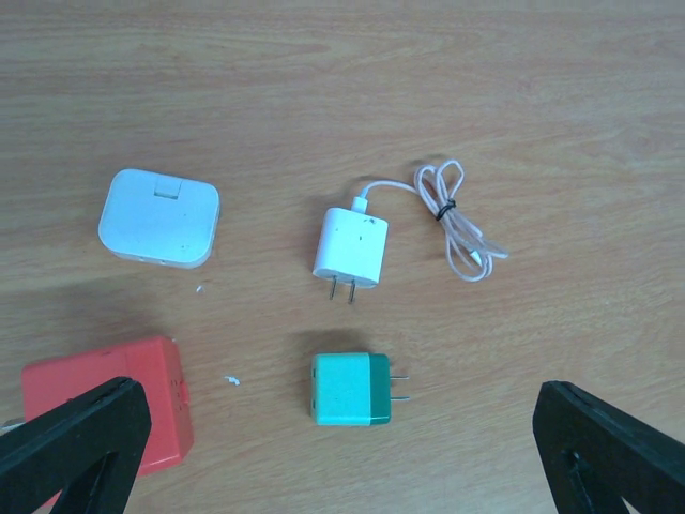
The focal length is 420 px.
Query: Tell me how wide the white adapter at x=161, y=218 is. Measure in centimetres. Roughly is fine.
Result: ~7 centimetres
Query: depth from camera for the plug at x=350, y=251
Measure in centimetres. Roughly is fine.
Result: ~27 centimetres
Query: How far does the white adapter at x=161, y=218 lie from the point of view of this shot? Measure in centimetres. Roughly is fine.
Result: ~25 centimetres
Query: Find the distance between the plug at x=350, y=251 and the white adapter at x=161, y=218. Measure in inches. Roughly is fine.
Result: ~5 inches
